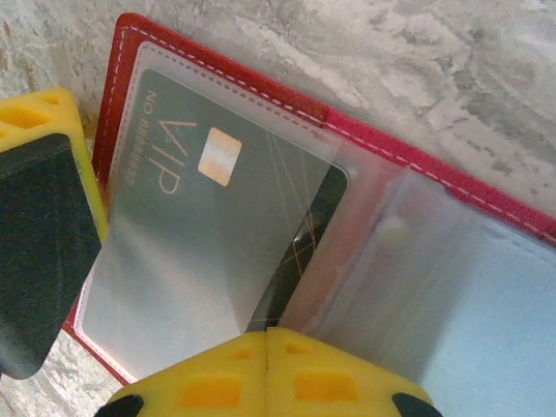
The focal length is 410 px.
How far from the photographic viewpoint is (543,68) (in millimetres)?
65

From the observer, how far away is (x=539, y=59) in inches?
2.57

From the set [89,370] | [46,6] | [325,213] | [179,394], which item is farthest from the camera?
[89,370]

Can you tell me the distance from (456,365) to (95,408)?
12.9 centimetres

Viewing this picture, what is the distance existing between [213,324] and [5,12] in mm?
114

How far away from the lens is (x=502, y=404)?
0.081 metres

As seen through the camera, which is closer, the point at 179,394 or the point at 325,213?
the point at 179,394

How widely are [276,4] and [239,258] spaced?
58 mm

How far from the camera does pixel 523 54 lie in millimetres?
66

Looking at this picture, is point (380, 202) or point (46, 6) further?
point (46, 6)

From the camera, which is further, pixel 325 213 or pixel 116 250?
pixel 116 250

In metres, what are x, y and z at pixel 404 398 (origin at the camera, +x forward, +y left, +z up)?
(0.063, -0.019, -0.029)

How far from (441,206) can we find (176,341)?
82 mm

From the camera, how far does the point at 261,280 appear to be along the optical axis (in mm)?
99

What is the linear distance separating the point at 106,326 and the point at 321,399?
0.083 metres

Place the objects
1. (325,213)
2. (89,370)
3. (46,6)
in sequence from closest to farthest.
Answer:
1. (325,213)
2. (46,6)
3. (89,370)

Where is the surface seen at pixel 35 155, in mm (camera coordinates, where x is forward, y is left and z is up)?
(73, 45, 10)

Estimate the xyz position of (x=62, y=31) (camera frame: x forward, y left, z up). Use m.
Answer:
(0.110, 0.061, 0.050)

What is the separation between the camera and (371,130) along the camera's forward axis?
7.9 centimetres

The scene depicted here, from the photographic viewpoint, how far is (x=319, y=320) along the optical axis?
0.094 meters

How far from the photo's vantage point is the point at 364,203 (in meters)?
0.083

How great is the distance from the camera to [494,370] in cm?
8.0
